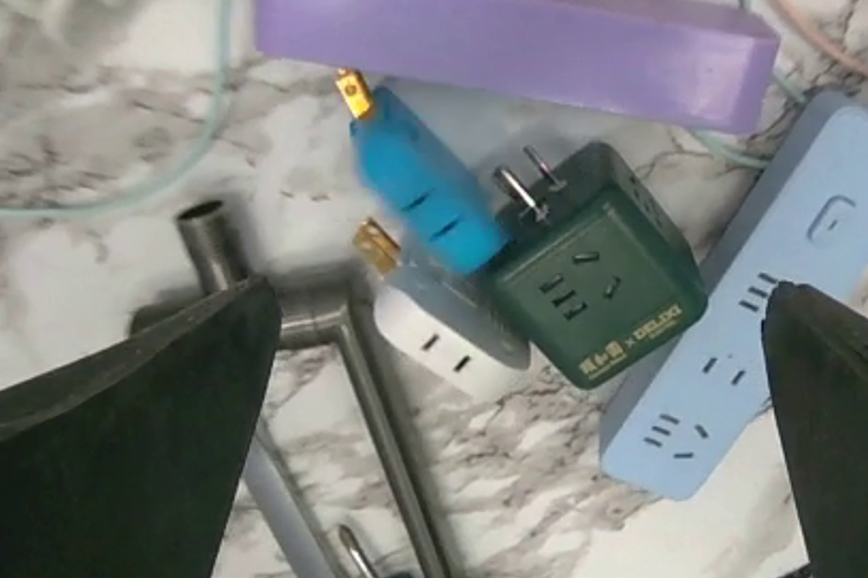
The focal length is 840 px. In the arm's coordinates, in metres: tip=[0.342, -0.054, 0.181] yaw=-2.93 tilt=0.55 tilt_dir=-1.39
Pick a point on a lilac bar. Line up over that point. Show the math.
Lilac bar: at (643, 54)
Where the gripper would land: (534, 102)
Error right in the image ≈ 0.033 m
Error up in the image ≈ 0.026 m
Image right, in the arm's axes = (cos(yaw), sin(yaw)) = (cos(-2.93), sin(-2.93)) = (-0.978, -0.210)
Image up, in the arm's axes = (-sin(yaw), cos(yaw)) = (0.210, -0.978)
Move = error right * image right + error up * image up = 0.033 * (-0.978, -0.210) + 0.026 * (0.210, -0.978) = (-0.027, -0.032) m
Target = tip + move = (0.342, -0.054) + (-0.027, -0.032) = (0.315, -0.086) m
Distance to move = sqrt((-0.027)^2 + (-0.032)^2) = 0.042 m
Lined up before the move (within 0.02 m)? 0.042 >= 0.02, so no
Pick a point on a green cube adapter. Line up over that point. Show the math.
Green cube adapter: at (593, 278)
Where the gripper would land: (534, 102)
Error right in the image ≈ 0.019 m
Error up in the image ≈ -0.046 m
Image right, in the arm's axes = (cos(yaw), sin(yaw)) = (cos(-2.93), sin(-2.93)) = (-0.978, -0.210)
Image up, in the arm's axes = (-sin(yaw), cos(yaw)) = (0.210, -0.978)
Move = error right * image right + error up * image up = 0.019 * (-0.978, -0.210) + (-0.046) * (0.210, -0.978) = (-0.028, 0.041) m
Target = tip + move = (0.342, -0.054) + (-0.028, 0.041) = (0.314, -0.013) m
Distance to move = sqrt((-0.028)^2 + 0.041^2) = 0.050 m
Lined up before the move (within 0.02 m)? 0.050 >= 0.02, so no
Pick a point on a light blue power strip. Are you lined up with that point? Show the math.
Light blue power strip: at (845, 175)
Where the gripper would land: (534, 102)
Error right in the image ≈ 0.106 m
Error up in the image ≈ -0.020 m
Image right, in the arm's axes = (cos(yaw), sin(yaw)) = (cos(-2.93), sin(-2.93)) = (-0.978, -0.210)
Image up, in the arm's axes = (-sin(yaw), cos(yaw)) = (0.210, -0.978)
Move = error right * image right + error up * image up = 0.106 * (-0.978, -0.210) + (-0.020) * (0.210, -0.978) = (-0.108, -0.003) m
Target = tip + move = (0.342, -0.054) + (-0.108, -0.003) = (0.234, -0.057) m
Distance to move = sqrt((-0.108)^2 + (-0.003)^2) = 0.108 m
Lined up (within 0.02 m)? 0.108 >= 0.02, so no
